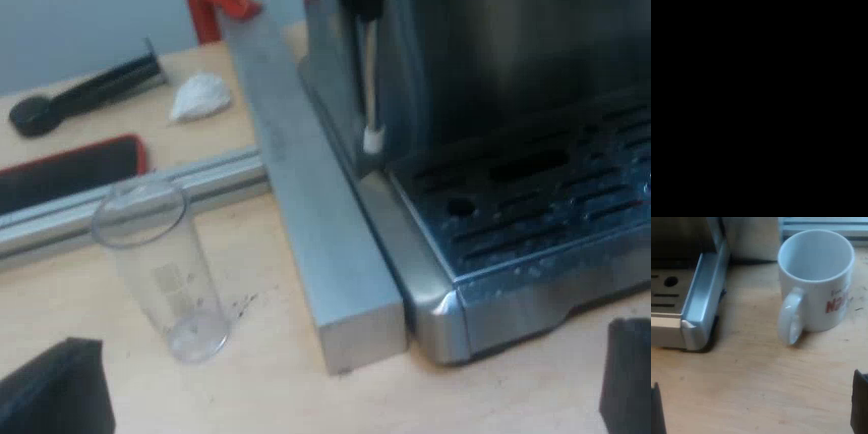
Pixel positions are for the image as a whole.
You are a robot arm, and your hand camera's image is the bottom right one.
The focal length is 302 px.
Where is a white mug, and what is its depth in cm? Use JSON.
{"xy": [816, 282], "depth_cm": 30.8}
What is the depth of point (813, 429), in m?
0.33
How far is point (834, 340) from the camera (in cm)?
37.8
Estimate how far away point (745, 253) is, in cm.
45.3
